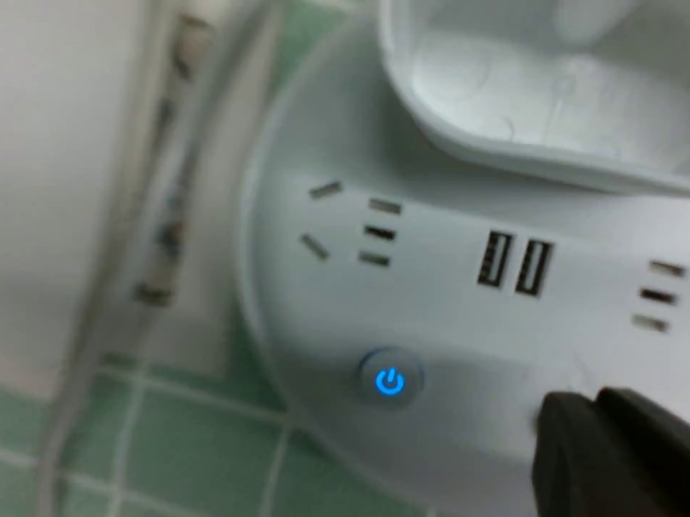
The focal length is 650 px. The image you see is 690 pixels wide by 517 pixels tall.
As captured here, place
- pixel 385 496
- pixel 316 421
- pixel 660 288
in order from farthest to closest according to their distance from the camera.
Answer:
pixel 385 496
pixel 316 421
pixel 660 288

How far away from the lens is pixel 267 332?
0.535 ft

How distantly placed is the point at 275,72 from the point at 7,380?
11.1cm

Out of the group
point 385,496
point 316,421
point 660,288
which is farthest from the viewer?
point 385,496

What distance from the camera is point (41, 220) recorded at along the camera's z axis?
0.514 ft

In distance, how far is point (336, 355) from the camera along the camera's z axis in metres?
0.159

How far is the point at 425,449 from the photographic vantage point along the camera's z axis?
0.527 feet

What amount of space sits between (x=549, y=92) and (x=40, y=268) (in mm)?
125

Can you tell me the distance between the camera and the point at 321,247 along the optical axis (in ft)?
0.506

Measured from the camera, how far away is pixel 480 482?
161mm

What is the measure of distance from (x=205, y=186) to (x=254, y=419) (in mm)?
72

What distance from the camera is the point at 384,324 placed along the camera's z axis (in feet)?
0.509

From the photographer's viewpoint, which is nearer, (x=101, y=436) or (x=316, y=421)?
(x=316, y=421)

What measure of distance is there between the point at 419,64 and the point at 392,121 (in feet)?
0.045

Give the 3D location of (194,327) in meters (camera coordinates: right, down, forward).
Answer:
(-0.044, 0.020, 0.190)

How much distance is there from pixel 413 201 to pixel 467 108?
0.077 ft

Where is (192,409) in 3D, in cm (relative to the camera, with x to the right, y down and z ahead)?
(-4.7, 4.6, 20.0)

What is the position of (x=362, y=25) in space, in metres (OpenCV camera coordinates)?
(0.004, -0.051, 0.144)

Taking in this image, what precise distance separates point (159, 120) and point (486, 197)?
0.081m

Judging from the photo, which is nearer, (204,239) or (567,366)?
(567,366)

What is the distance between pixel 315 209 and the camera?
153 millimetres

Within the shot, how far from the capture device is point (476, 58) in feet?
0.471
